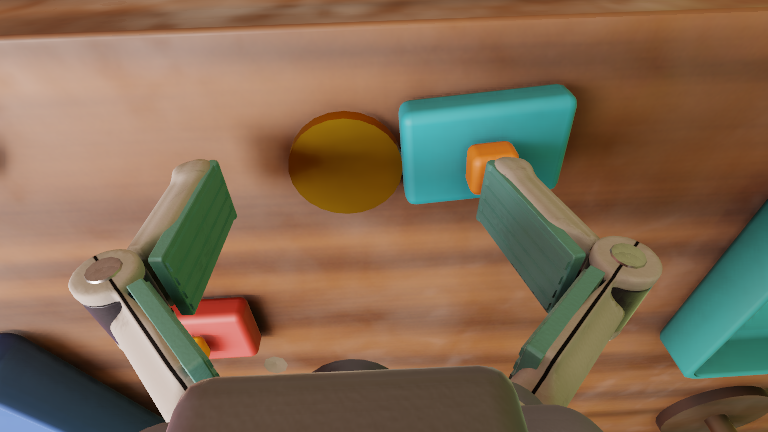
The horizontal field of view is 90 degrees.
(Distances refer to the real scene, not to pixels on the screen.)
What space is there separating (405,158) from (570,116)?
2.26 inches

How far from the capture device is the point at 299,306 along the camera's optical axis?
0.21m

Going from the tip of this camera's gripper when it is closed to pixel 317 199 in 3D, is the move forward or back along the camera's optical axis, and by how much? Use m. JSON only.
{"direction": "forward", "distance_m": 0.023}

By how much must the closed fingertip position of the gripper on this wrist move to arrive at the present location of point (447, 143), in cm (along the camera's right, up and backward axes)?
(2.8, 1.4, 0.1)

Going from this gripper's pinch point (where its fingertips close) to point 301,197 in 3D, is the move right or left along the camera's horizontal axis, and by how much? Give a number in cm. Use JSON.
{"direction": "left", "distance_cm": 2.9}

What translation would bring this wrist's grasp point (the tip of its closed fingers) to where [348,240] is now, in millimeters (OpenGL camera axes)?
(-10, -23, -48)

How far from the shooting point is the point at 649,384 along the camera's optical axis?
1.007 ft

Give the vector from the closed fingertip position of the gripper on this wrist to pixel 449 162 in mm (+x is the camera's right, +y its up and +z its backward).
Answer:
(30, 8, -4)

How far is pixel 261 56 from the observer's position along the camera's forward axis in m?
0.13

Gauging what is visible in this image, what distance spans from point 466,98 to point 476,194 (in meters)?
0.03

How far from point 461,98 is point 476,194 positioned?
0.03 m

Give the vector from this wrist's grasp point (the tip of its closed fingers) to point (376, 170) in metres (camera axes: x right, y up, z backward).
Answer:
(0.004, 0.006, -0.016)

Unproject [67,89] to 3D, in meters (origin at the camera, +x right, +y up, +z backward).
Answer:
(-0.106, 0.042, -0.130)

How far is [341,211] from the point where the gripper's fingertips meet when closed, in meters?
0.03

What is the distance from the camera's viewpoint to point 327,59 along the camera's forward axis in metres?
0.13

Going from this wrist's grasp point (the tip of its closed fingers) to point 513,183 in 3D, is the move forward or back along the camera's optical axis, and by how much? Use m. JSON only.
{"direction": "back", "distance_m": 0.021}

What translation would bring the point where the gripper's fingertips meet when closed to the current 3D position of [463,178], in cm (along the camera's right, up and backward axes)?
(3.6, 0.3, -0.9)

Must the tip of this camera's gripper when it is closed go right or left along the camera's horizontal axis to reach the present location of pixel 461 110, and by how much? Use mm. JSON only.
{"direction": "right", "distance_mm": 32}

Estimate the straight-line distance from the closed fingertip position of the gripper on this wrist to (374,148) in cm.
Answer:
1.7

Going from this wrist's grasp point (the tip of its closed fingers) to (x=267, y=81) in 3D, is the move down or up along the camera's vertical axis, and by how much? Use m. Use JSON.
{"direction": "up", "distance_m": 0.034}
